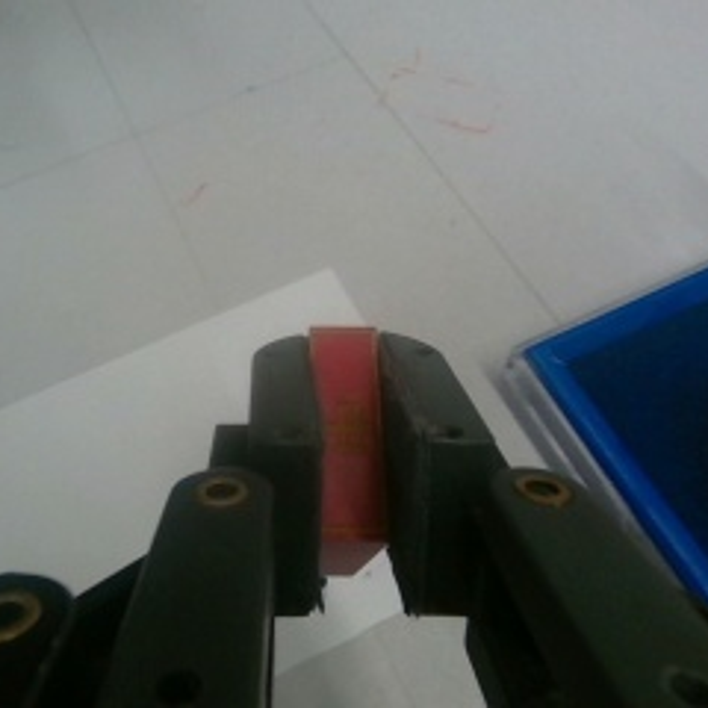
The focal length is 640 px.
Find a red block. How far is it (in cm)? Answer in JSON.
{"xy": [343, 346], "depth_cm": 10.8}
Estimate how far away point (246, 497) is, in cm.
7.1
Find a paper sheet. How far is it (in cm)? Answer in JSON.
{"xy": [28, 494], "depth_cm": 18.5}
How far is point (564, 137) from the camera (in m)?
0.230
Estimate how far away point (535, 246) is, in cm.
20.9
